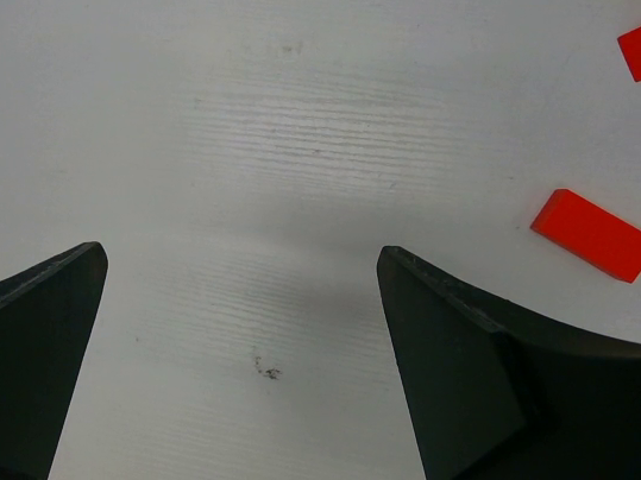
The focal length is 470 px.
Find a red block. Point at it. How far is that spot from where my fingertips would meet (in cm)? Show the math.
Where the fingertips would meet: at (240, 255), depth ~ 14.9 cm
Red block: at (586, 234), depth ~ 22.7 cm
Ahead = object depth - fingertip depth = 22.7 - 14.9 = 7.8 cm
Right of the fingertips ~ 16.8 cm
Down from the fingertips ~ -0.1 cm
Straight-line distance = sqrt(ahead**2 + right**2 + down**2) = sqrt(7.8**2 + 16.8**2 + (-0.1)**2) = 18.5 cm
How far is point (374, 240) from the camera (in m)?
0.256
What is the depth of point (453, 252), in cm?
24.8
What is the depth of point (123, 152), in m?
0.281
